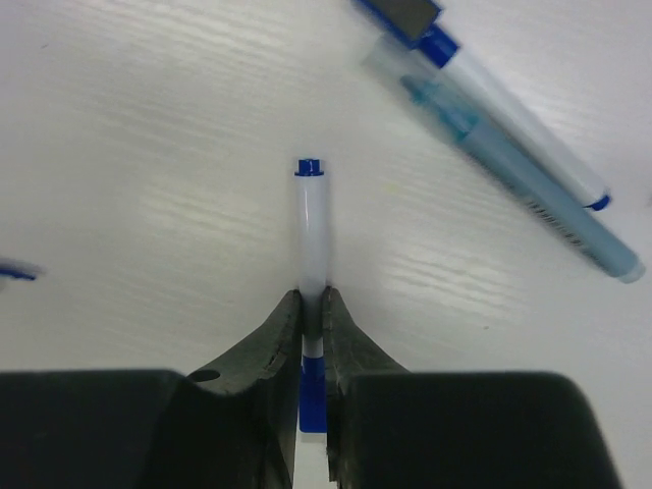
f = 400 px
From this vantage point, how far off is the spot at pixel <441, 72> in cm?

12.0

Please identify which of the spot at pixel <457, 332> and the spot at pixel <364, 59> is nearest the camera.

spot at pixel <364, 59>

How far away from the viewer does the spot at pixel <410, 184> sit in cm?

13.5

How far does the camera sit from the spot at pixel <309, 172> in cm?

13.0

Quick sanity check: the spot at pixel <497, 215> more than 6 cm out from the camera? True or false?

true

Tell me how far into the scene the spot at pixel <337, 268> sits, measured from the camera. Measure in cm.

14.5

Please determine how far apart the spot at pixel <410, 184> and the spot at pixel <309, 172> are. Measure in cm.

3.4

